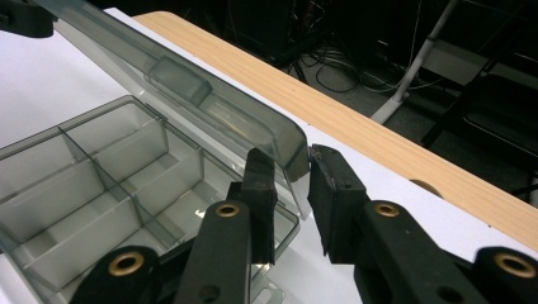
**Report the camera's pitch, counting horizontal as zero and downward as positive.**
About 47°

